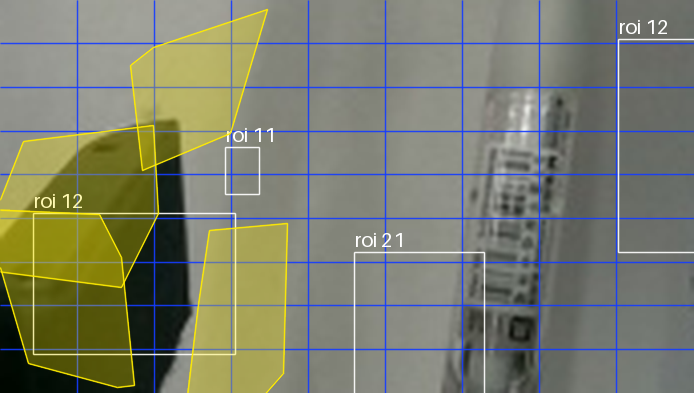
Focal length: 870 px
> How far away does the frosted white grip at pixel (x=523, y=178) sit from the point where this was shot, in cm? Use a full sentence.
From the viewpoint of this photo, the frosted white grip at pixel (x=523, y=178) is 10.1 cm away.
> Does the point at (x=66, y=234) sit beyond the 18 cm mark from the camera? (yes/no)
no
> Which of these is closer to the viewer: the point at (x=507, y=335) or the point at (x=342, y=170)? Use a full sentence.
In this photo, of the point at (x=507, y=335) and the point at (x=342, y=170), the one closer to the camera is the point at (x=507, y=335).
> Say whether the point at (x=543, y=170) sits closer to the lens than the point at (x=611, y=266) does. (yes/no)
yes
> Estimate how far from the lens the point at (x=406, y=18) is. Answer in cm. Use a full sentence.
The z-distance from the camera to the point at (x=406, y=18) is 17.8 cm.
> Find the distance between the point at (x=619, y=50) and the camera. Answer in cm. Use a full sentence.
The point at (x=619, y=50) is at a depth of 17.8 cm.
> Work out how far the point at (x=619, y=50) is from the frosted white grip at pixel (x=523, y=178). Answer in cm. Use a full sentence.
The distance separating the point at (x=619, y=50) and the frosted white grip at pixel (x=523, y=178) is roughly 9.0 cm.
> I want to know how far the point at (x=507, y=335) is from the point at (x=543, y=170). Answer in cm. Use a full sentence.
Measured point to point, the point at (x=507, y=335) and the point at (x=543, y=170) are 1.9 cm apart.
